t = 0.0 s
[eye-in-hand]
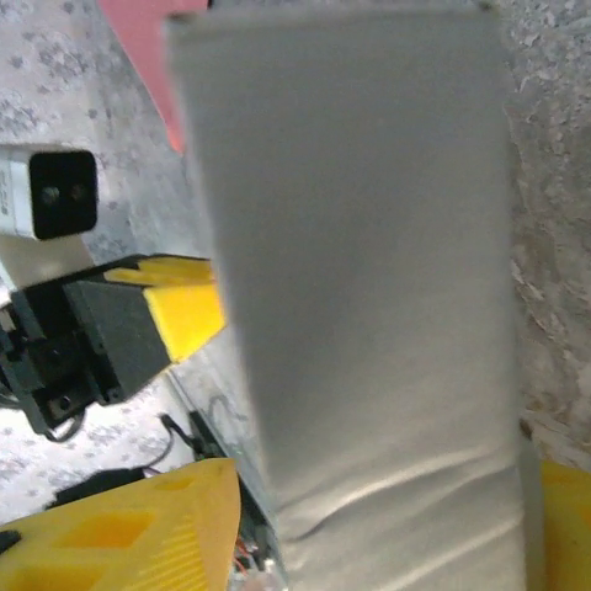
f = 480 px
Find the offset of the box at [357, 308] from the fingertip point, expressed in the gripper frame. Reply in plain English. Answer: Head 1 mm left, 45 mm up and 16 mm back.
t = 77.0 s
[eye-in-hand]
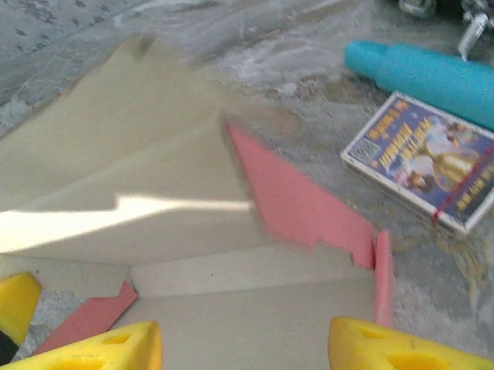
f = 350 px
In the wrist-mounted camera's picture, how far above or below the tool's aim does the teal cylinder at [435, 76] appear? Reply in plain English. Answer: Moving 53 mm up aligns it.
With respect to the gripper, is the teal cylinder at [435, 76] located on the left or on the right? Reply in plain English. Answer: Right!
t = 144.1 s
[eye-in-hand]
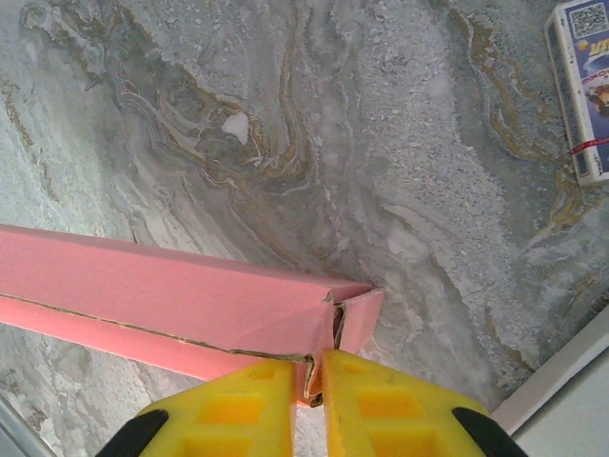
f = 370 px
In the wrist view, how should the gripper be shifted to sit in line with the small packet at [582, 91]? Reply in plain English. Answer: The offset is 132 mm right and 57 mm up.
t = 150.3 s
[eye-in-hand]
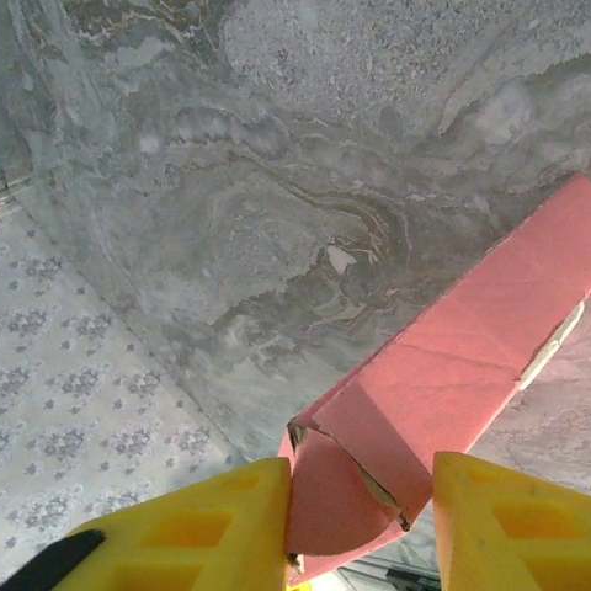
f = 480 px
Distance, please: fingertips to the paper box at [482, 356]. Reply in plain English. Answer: Approximately 41 mm.
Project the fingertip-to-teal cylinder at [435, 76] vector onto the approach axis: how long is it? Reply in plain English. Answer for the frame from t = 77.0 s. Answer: Roughly 159 mm ahead of the tips.
